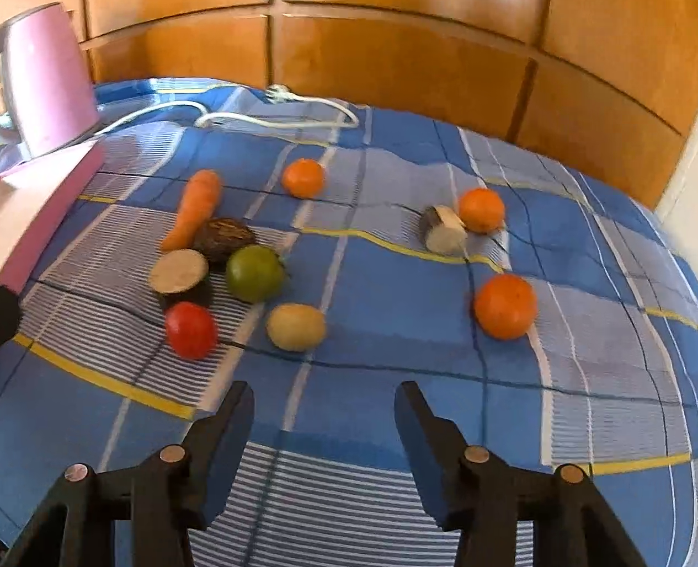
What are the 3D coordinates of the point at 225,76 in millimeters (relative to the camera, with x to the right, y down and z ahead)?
(-190, -335, 446)

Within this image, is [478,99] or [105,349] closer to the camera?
[105,349]

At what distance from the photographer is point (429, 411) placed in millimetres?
94

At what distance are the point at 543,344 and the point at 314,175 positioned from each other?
0.691 ft

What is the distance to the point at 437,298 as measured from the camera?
0.211 m

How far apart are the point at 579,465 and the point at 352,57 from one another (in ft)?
1.725

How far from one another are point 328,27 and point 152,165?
31.6cm

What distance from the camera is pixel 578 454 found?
0.138 m

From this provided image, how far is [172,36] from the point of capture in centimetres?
39.0

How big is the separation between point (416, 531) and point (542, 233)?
0.278 meters

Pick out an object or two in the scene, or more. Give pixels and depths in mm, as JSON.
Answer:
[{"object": "cloth", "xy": [386, 398], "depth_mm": 155}, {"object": "cut slice", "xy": [180, 274], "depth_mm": 167}]

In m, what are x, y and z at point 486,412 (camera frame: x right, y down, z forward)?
(0.071, 0.064, 0.152)

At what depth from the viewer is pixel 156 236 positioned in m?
0.223

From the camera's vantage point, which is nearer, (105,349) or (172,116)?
(105,349)

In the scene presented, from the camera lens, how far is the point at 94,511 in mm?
46

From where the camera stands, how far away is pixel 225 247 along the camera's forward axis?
0.197 meters

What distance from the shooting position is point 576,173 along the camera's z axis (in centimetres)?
42.3
